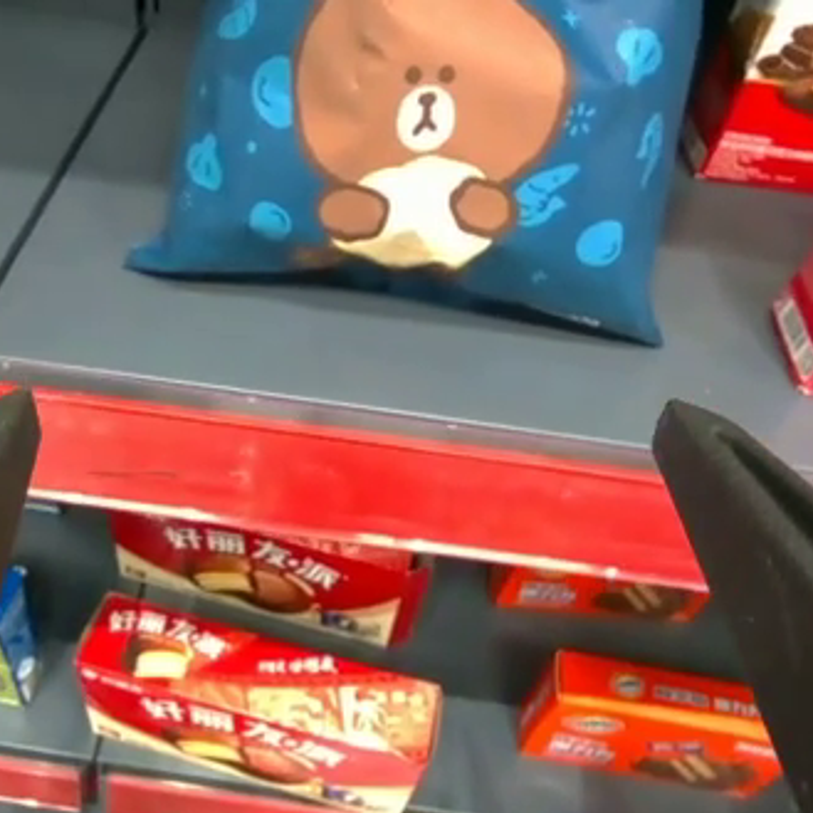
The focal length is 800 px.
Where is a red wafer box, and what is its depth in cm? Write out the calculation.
Position in the image: (290, 717)
Edge pixels: (77, 657), (429, 757)
Size in the image = √((429 - 77)² + (757 - 657)²) = 366 px
True size ≈ 24.4 cm
Depth = focal length · true size / size in the image = 800 · 24.4 / 366 = 53.3 cm
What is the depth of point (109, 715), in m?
0.587
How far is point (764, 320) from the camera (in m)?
0.328
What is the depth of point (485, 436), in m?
0.276
